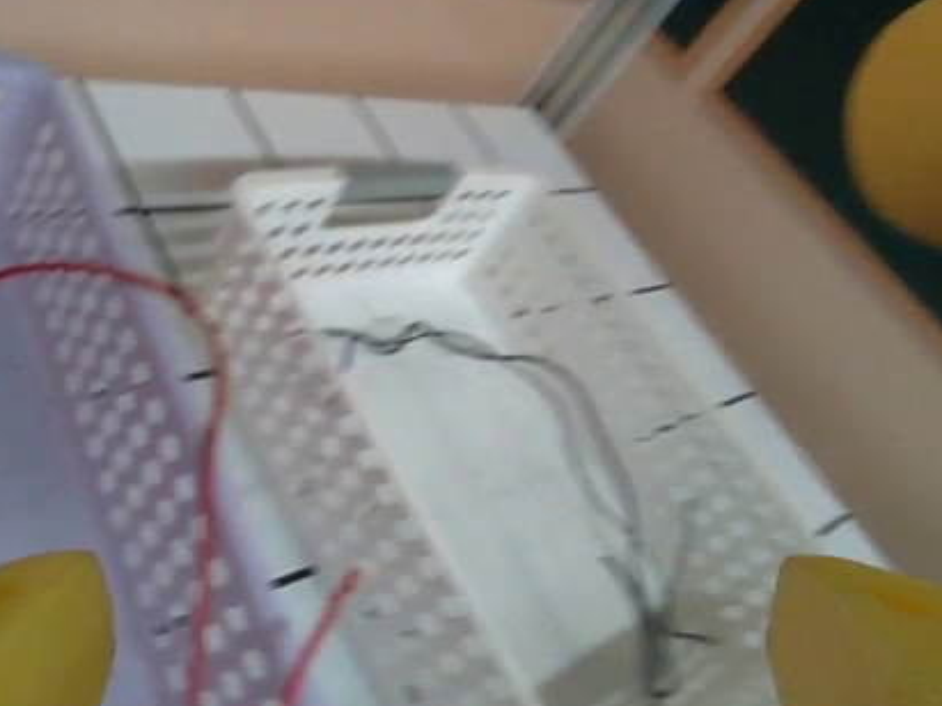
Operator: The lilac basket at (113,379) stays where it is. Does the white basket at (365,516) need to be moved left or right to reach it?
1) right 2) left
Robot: 2)
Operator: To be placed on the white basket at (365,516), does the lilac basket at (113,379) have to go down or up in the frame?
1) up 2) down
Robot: 2)
